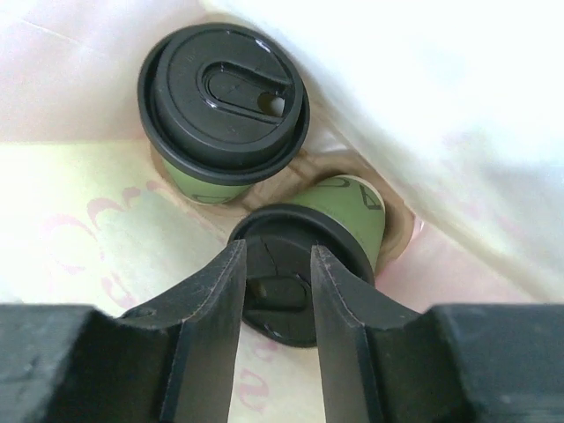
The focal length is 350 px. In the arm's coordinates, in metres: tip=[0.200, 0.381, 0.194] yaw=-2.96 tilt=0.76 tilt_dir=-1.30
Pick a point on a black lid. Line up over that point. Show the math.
Black lid: at (280, 233)
Where the gripper would land: (280, 245)
Error right in the picture ≈ 0.000 m
Error up in the picture ≈ 0.005 m
Picture right, in the arm's axes = (cos(yaw), sin(yaw)) = (cos(-2.96), sin(-2.96)) = (-0.984, -0.181)
Picture up, in the arm's axes = (-sin(yaw), cos(yaw)) = (0.181, -0.984)
Move = error right × picture right + error up × picture up = 0.000 × (-0.984, -0.181) + 0.005 × (0.181, -0.984) = (0.001, -0.005) m
New position = tip + move = (0.200, 0.381) + (0.001, -0.005) = (0.201, 0.376) m
Length of the move = √(0.001² + (-0.005)²) = 0.005 m
Lined up to begin with (within 0.02 m)? 0.005 < 0.02, so yes
